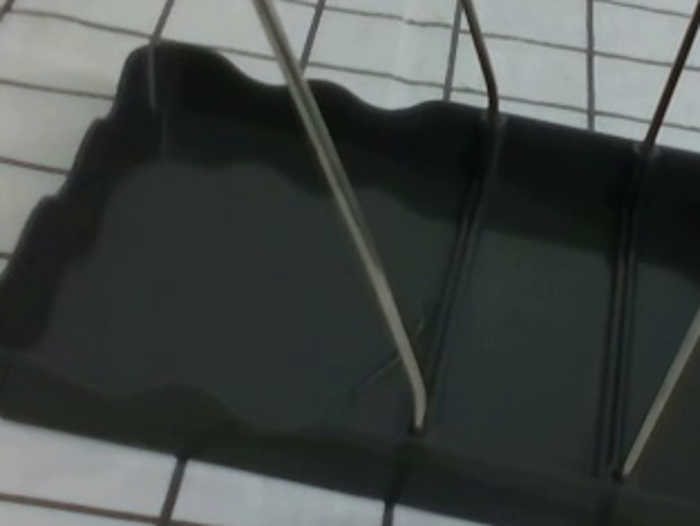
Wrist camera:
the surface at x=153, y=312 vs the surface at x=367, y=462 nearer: The surface at x=367, y=462.
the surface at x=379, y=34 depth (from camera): 47.5 cm.
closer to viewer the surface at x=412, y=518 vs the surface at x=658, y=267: The surface at x=412, y=518.
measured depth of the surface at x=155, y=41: 45.3 cm.
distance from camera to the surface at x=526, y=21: 49.2 cm.
